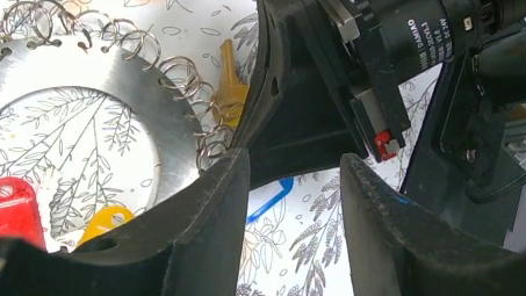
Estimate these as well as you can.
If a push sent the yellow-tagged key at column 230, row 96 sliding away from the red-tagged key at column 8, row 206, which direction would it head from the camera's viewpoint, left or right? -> right
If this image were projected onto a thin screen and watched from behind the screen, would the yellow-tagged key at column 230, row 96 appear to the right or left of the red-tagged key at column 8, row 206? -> left
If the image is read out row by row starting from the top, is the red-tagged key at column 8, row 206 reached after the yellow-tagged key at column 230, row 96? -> yes
